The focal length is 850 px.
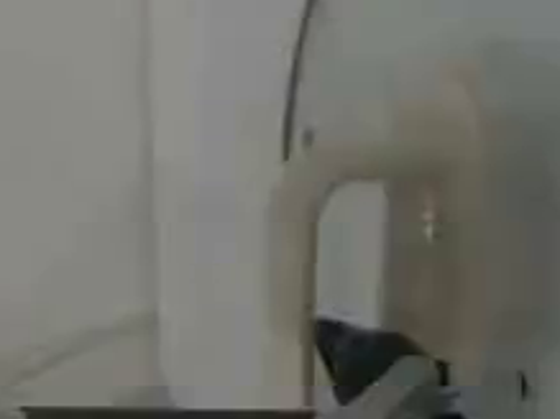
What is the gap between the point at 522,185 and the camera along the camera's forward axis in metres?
0.25

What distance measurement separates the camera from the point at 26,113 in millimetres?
560

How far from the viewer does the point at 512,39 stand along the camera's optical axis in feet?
0.78

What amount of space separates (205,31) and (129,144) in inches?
5.92

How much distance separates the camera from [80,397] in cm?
62.2

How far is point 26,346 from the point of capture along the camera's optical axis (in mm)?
598

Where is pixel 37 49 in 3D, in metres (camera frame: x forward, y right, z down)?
(0.552, -0.165, -0.109)

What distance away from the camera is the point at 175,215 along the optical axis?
56.2 centimetres

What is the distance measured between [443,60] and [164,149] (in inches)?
12.84

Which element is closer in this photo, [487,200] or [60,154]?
[487,200]

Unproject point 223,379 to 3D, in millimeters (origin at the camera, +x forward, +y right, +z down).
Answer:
(526, -36, 102)

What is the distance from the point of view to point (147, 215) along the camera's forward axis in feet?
2.00

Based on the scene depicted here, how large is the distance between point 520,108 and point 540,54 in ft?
0.06

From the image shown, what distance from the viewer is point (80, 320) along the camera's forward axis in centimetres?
60.8

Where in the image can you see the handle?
(382, 203)

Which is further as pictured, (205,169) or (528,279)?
(205,169)

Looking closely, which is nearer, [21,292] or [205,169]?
[205,169]

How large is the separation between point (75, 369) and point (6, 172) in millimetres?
156
